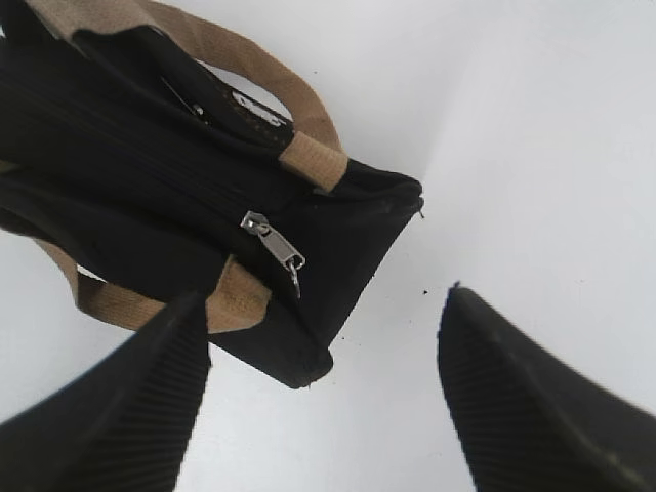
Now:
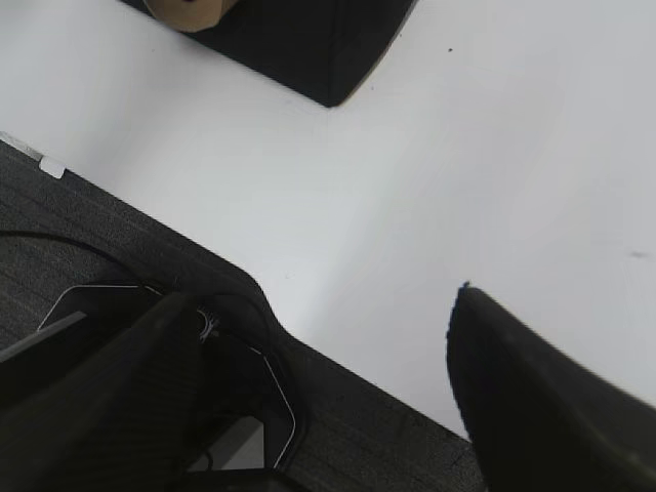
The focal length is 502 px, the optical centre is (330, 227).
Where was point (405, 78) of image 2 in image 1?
[383, 327]
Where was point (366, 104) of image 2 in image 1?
[340, 356]
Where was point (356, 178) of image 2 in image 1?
[330, 445]
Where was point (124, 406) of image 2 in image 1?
on the gripper
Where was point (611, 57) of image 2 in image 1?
[604, 308]
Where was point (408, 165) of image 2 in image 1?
[386, 430]
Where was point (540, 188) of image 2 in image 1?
hidden
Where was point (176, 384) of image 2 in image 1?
on the gripper
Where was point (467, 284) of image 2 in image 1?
on the gripper
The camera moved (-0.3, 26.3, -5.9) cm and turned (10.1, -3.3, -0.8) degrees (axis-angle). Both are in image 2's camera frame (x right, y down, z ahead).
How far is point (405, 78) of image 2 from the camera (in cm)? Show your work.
In image 1: (383, 327)
Lens distortion: small
Without the rotation = (383, 327) rotated by (-10.1, 3.3, 0.8) degrees = (414, 426)
Parallax in y = 426 - 78 = 348 px
Pixels from centre = 426 - 227 = 199 px
Depth = (focal length × move down - pixels from centre × move ahead) / parallax = (502 × 26.3 - 199 × (-5.9)) / 348 = (13202.6 - (-1174.1)) / 348 = 14376.7 / 348 = 41.3 cm
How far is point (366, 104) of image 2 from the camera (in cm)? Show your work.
In image 1: (340, 356)
Lens distortion: small
Without the rotation = (340, 356) rotated by (-10.1, 3.3, 0.8) degrees = (368, 457)
Parallax in y = 457 - 104 = 353 px
Pixels from centre = 457 - 227 = 230 px
Depth = (focal length × move down - pixels from centre × move ahead) / parallax = (502 × 26.3 - 230 × (-5.9)) / 353 = (13202.6 - (-1357)) / 353 = 14559.6 / 353 = 41.2 cm
